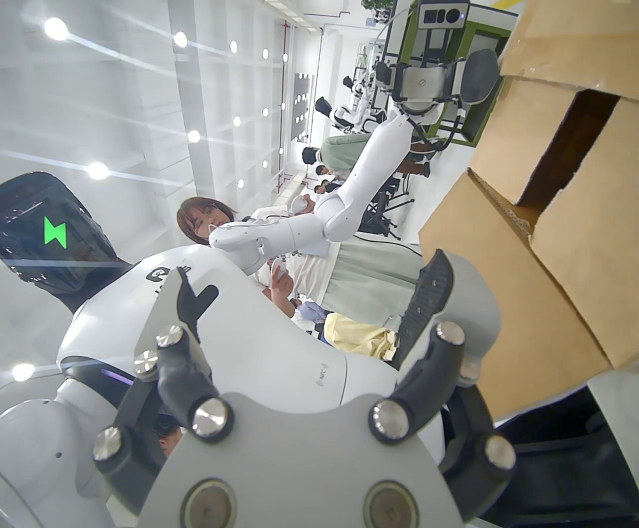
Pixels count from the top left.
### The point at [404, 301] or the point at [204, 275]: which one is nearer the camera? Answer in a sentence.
In the depth comparison of the point at [404, 301] and the point at [204, 275], the closer one is the point at [204, 275].

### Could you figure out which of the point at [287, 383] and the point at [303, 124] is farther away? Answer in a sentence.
Of the point at [287, 383] and the point at [303, 124], the one sitting further away is the point at [303, 124].

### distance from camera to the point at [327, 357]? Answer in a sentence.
The range from the camera to the point at [327, 357] is 416 mm.

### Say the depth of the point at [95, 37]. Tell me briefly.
The point at [95, 37] sits 2557 mm from the camera.

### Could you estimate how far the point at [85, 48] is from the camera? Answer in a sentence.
The z-distance from the camera to the point at [85, 48] is 2518 mm.

